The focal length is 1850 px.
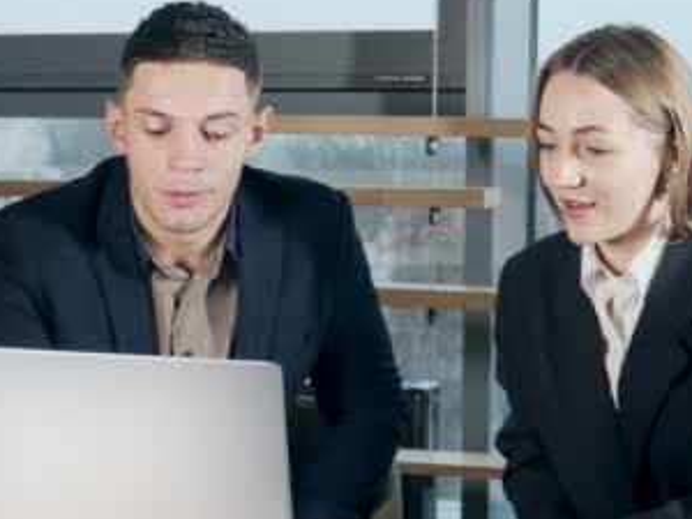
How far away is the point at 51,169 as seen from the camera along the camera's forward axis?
398 centimetres

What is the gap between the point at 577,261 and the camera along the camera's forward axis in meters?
2.36

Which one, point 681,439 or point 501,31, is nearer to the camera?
point 681,439

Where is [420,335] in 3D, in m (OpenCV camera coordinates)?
(0.15, 0.15, 3.77)

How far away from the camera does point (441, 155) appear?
3.69 metres

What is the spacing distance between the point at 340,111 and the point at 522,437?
4.75 feet

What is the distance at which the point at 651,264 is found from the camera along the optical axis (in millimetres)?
2275

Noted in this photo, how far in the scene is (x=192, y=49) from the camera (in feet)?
7.61

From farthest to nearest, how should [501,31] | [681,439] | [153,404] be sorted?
[501,31] > [681,439] > [153,404]

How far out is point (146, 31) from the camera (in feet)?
7.76

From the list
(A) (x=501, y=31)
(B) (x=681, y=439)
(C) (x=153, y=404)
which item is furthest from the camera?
(A) (x=501, y=31)

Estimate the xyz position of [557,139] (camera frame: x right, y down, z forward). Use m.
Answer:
(0.26, -0.15, 2.26)

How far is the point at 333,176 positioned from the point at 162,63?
148 cm

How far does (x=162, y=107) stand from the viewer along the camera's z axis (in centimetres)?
229

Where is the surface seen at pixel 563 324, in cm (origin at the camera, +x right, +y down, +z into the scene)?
(27, 8, 233)

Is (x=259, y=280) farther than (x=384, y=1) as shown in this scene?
No

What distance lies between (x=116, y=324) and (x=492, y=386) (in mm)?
1379

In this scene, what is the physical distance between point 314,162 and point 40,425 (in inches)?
88.2

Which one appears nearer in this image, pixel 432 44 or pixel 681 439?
pixel 681 439

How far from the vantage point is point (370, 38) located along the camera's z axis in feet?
12.1

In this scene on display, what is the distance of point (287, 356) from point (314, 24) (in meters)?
1.44

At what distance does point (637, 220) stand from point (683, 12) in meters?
1.40

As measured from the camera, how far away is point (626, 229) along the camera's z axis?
2258mm
